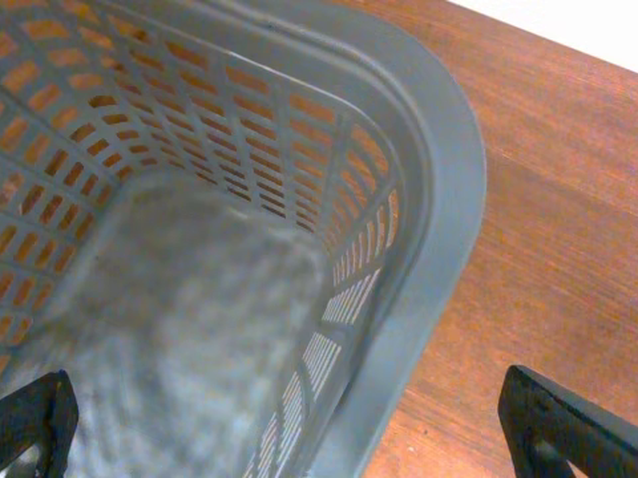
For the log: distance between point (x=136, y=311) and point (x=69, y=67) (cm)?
About 21.6 cm.

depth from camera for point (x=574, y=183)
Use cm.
About 44.4 cm.

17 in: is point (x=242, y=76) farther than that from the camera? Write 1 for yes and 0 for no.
0

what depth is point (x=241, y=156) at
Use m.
About 0.304 m.

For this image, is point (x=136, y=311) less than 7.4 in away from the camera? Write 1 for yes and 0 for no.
0

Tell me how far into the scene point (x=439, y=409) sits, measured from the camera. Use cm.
About 39.8 cm.

